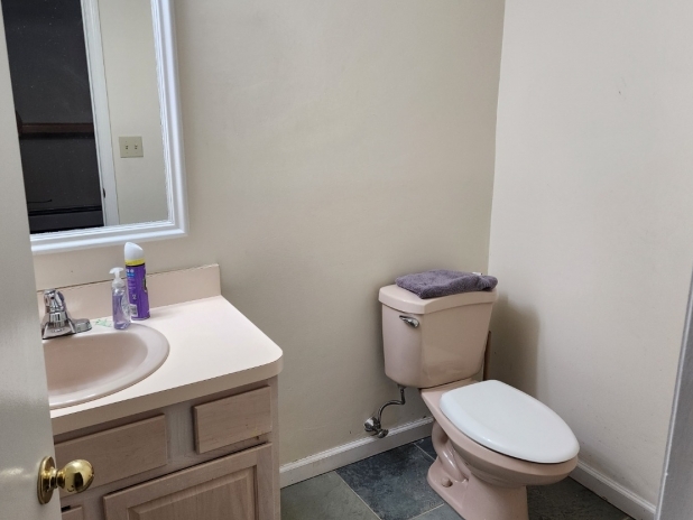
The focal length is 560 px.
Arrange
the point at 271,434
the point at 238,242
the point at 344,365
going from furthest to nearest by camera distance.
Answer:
the point at 344,365 → the point at 238,242 → the point at 271,434

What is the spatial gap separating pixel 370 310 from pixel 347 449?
1.78ft

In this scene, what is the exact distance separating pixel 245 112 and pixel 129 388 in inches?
34.8

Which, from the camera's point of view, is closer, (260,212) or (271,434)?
(271,434)

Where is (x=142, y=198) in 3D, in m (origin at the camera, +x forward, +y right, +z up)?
(1.59, -0.57, 0.17)

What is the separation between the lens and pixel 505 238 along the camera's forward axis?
220 cm

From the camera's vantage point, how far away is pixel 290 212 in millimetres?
1803

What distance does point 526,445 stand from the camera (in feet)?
5.27

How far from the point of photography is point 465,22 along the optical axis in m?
1.97

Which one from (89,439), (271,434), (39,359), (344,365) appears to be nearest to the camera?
(39,359)

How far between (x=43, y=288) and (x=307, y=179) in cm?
81

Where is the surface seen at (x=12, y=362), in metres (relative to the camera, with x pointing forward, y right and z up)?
(0.61, -0.36, -0.11)

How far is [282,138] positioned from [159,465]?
3.27 ft

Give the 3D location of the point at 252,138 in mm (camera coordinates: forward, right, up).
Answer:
(1694, -284, 371)

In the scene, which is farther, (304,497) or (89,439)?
(304,497)

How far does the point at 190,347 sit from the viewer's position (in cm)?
136

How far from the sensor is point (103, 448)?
3.65 ft

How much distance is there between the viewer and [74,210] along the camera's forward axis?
4.90 feet

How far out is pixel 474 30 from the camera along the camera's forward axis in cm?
200

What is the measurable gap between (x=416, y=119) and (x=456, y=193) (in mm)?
345

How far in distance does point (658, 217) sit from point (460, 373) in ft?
2.80

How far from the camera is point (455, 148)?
81.7 inches

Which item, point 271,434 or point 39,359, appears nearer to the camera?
point 39,359
